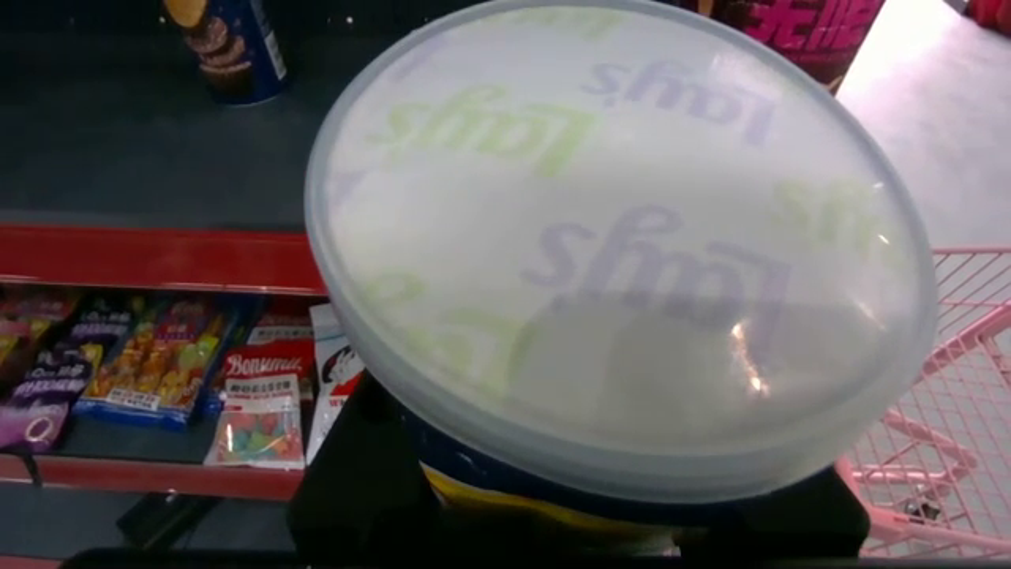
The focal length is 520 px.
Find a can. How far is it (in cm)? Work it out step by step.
Pixel: (229, 38)
Opposite edges: (196, 58), (271, 27)
Apparent size = sqrt((271 - 196)^2 + (58 - 27)^2) = 81 px
True size ≈ 6.2 cm
Distance from the camera = focal length * true size / apparent size = 520 * 6.2 / 81 = 39.8 cm
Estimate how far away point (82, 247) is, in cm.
32.7
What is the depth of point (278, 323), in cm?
77.2
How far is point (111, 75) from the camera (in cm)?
47.9
